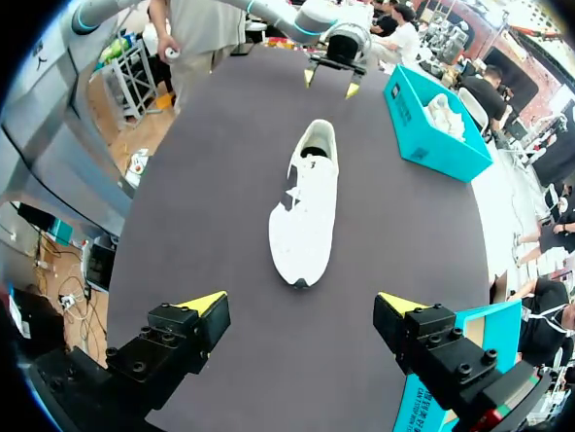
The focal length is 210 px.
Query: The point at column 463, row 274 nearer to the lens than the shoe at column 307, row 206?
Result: no
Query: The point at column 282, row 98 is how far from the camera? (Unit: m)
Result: Roughly 0.531 m.
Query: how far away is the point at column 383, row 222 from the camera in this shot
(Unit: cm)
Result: Approximately 40.2 cm.
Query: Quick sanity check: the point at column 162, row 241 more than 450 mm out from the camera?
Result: no
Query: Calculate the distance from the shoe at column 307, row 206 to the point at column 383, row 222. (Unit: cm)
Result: Best guess: 19.5 cm.
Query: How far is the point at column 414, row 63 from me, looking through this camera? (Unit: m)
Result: 2.726 m or so.
